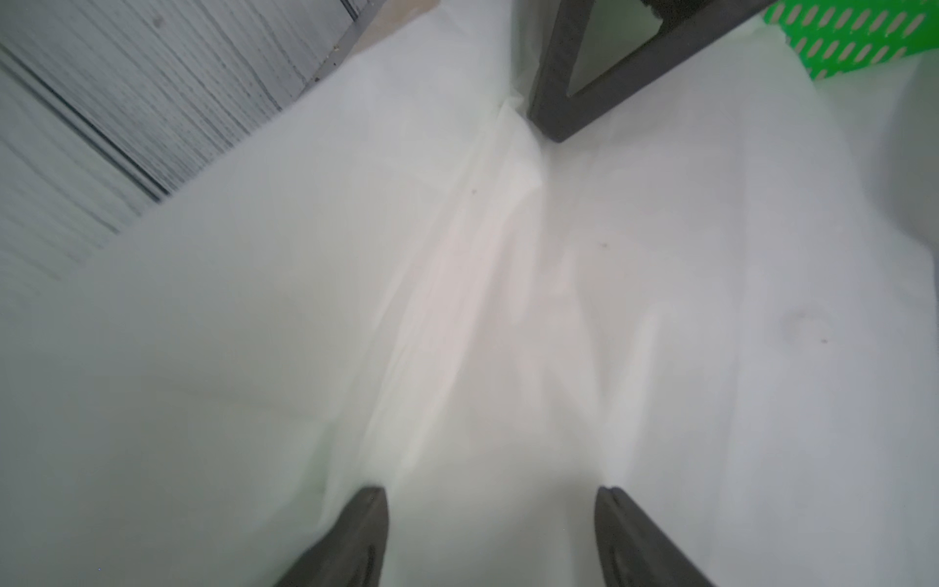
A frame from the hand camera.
Left/right offset of the basket at (854, 35) with respect to the end effector? Reply in plain English.
The left/right displacement of the basket at (854, 35) relative to the tool tip is 7.4 inches to the right.

In the gripper's frame, where vertically is the basket at (854, 35) compared with the gripper's line of pointing? Reply in plain English.
In the end effector frame, the vertical misalignment between the approach axis and the basket at (854, 35) is 5.1 inches up.

How far forward along the gripper's pointing direction does the basket at (854, 35) sit relative to the gripper's fingertips? Reply in plain English.
Measured along the approach axis, the fingertips are short of the basket at (854, 35) by 5.7 inches.

